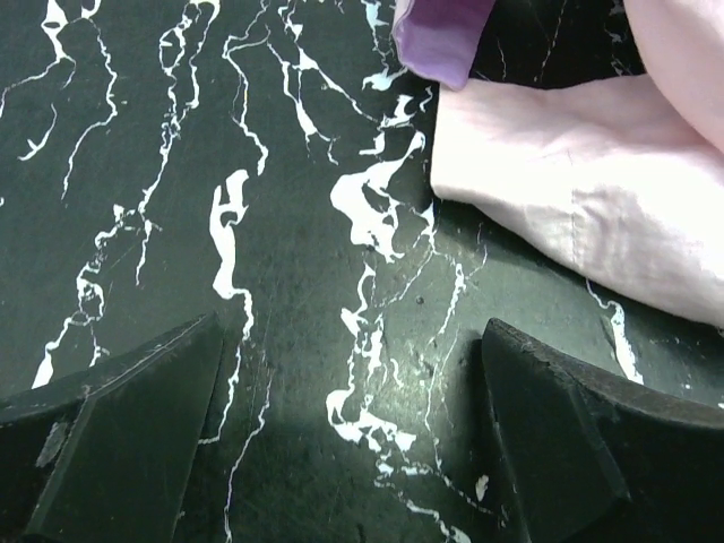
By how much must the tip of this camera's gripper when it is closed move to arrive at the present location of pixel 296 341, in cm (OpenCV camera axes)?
(-1.7, 0.4, 0.2)

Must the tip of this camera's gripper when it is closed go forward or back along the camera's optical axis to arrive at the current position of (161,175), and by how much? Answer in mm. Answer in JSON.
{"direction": "forward", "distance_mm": 22}

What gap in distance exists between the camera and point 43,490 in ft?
0.217

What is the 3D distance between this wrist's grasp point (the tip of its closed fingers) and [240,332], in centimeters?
3.7

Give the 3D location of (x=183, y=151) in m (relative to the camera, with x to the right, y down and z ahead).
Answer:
(-0.068, -0.049, 0.176)

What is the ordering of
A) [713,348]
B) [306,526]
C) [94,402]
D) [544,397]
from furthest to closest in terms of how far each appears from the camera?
1. [713,348]
2. [306,526]
3. [544,397]
4. [94,402]

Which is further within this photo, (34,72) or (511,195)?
(34,72)

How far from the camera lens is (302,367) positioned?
0.148 metres

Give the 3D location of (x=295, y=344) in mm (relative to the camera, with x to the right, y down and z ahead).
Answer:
(-20, 24, 151)

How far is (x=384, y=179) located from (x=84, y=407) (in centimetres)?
12.9

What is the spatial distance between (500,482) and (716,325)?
0.087m

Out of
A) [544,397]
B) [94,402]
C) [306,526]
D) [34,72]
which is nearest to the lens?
[94,402]

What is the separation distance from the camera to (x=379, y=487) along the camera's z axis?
0.136 metres

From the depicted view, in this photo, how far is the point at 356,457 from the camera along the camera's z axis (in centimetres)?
13.9

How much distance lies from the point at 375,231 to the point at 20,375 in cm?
13.0

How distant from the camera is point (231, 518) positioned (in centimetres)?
13.2

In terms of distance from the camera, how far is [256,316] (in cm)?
15.4

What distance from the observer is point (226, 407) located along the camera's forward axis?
0.143m

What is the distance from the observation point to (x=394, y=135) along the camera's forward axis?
0.594ft

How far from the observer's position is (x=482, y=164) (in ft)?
0.531

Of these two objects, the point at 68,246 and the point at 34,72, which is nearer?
the point at 68,246

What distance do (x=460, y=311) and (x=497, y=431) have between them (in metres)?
0.041

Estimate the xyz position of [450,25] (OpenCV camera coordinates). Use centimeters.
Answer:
(4.1, -10.5, 18.6)

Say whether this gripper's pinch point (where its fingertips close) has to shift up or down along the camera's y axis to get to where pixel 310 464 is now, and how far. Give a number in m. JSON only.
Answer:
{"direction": "down", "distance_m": 0.040}

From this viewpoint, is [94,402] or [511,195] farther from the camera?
[511,195]

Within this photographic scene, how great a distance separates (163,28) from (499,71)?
15.1 centimetres

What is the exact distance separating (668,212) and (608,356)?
5.2cm
